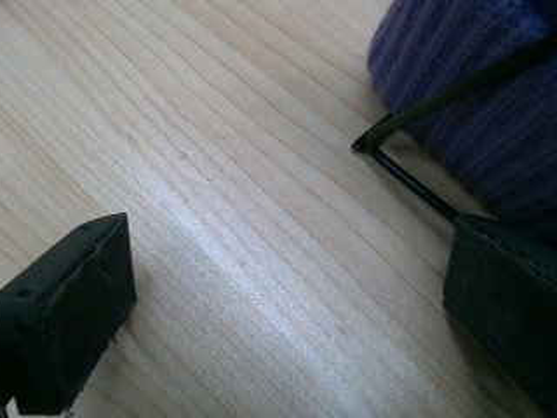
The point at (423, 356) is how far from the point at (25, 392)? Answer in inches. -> Approximately 3.3 inches
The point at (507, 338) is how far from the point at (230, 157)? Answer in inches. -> Approximately 3.4 inches
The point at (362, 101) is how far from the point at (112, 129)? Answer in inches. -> Approximately 3.4 inches
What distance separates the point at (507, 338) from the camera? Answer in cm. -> Approximately 7.2 centimetres
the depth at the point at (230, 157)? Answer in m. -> Approximately 0.120 metres
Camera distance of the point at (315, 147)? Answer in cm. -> Approximately 12.3 centimetres
